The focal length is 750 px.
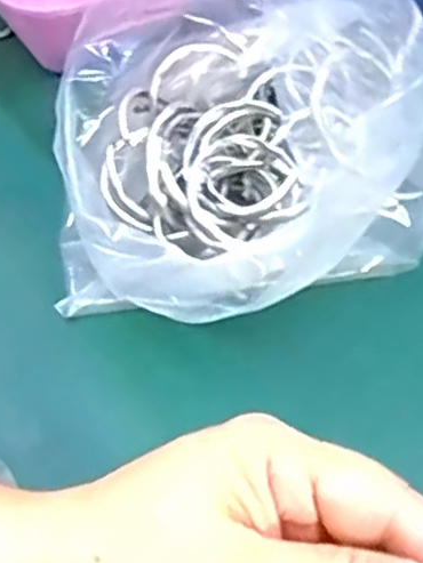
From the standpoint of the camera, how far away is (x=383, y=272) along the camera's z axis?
42.7 cm

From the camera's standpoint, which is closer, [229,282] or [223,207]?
[229,282]

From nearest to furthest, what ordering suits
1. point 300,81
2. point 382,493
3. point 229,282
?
1. point 382,493
2. point 229,282
3. point 300,81

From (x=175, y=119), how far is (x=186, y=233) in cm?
6.1

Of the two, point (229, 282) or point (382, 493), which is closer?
point (382, 493)

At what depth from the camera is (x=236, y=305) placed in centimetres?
30.9

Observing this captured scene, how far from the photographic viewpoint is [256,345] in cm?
43.4

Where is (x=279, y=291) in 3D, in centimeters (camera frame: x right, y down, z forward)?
(2.7, 0.4, 31.2)

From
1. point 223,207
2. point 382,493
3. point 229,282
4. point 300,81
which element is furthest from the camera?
point 300,81

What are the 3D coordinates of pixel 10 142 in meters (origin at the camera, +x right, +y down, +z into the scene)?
(-0.128, -0.089, 0.467)

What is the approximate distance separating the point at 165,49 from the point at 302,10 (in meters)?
0.090

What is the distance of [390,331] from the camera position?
42.8 cm

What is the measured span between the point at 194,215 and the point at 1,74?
22.8cm

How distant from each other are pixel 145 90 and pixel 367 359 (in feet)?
0.626

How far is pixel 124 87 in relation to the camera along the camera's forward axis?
0.356 m

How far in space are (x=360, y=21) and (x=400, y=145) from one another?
7.8 cm

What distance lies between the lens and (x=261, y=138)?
0.380 m

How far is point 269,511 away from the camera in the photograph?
20.2 cm

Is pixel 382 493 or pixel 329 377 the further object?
pixel 329 377

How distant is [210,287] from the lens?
31.0 centimetres

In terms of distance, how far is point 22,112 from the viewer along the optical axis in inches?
18.98

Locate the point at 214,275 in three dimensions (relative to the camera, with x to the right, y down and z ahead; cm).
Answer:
(0.1, -0.3, 31.4)

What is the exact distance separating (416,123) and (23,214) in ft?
0.766
